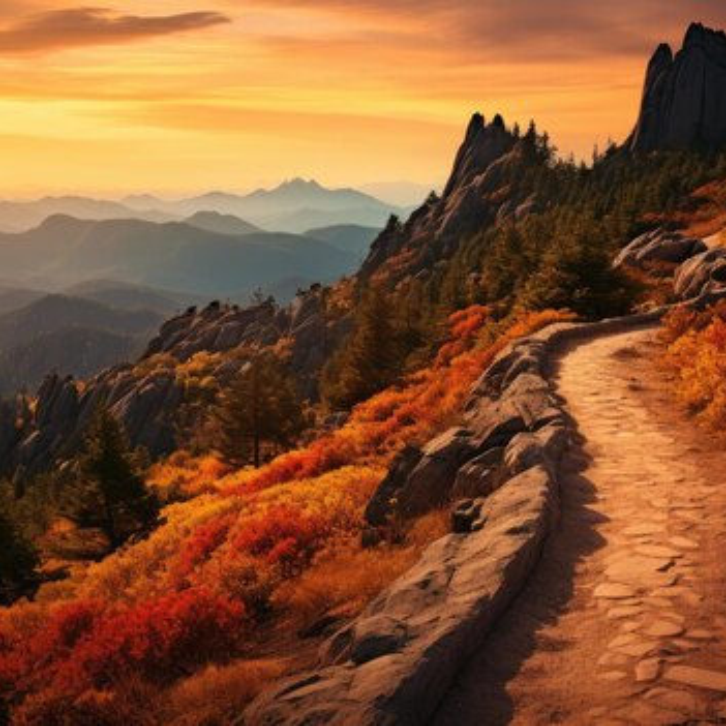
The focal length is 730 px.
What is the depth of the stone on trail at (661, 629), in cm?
737.3
